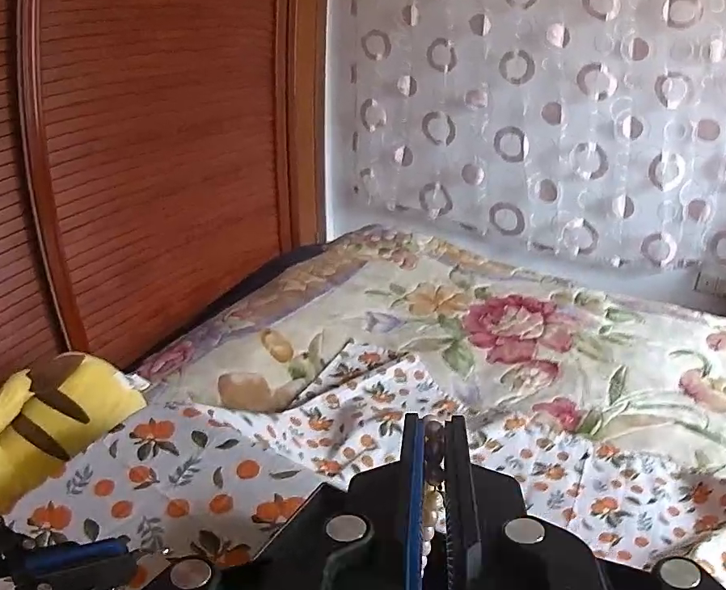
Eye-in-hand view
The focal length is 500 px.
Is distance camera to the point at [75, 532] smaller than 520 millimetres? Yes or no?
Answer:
Yes.
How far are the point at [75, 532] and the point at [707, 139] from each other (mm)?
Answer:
2050 millimetres.
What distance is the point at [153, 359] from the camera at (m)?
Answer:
0.93 metres.
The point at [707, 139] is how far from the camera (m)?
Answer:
1.47 metres.
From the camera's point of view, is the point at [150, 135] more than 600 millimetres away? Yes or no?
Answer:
Yes.
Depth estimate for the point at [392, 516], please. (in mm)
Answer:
86 millimetres.
